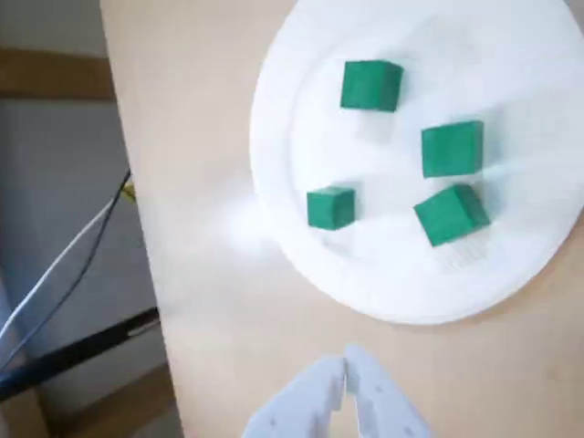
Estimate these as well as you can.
(1) Can you tell how far the spot at x=345, y=97 is from the camera?
Solution: Approximately 6.9 inches.
(2) Can you tell how far the spot at x=426, y=130 is from the camera?
Solution: Approximately 6.2 inches.
(3) Can you tell how far the spot at x=370, y=346 is from the camera?
Solution: Approximately 8.5 inches.
(4) How far does the spot at x=345, y=97 sit from the spot at x=426, y=130?
Solution: Approximately 1.8 inches.
